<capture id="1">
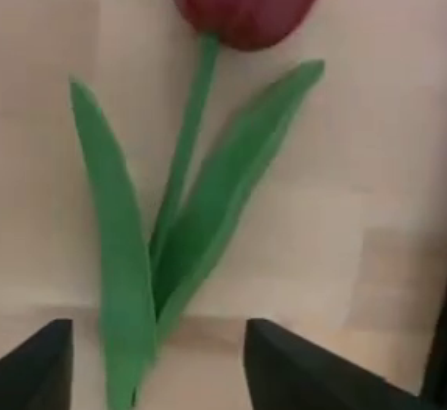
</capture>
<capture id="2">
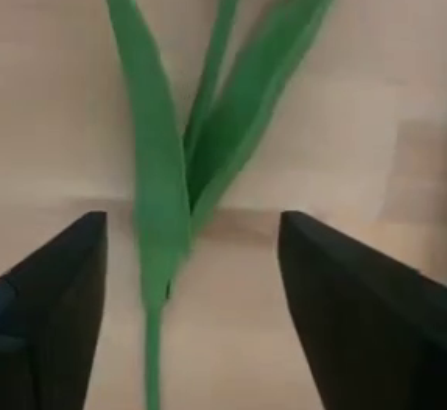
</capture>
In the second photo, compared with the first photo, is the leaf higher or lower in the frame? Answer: higher
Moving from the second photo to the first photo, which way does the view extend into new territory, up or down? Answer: up
